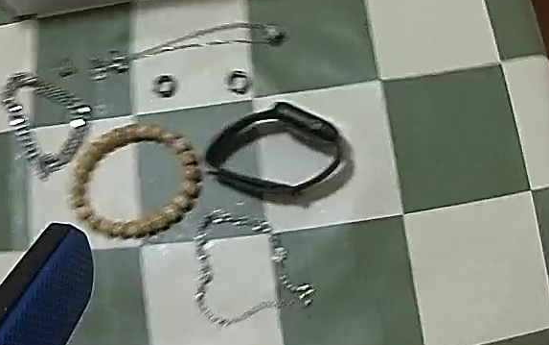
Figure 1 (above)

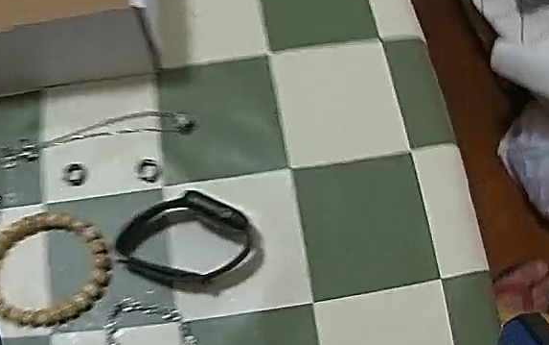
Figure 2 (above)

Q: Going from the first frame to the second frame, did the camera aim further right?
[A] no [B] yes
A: B
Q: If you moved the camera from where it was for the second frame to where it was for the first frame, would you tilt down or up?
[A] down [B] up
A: A
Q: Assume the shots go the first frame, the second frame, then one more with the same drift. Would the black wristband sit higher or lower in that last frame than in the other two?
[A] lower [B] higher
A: A
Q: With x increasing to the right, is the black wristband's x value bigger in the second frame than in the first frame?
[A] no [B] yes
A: A
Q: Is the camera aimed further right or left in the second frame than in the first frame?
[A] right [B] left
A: A
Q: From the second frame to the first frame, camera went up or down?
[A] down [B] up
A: A
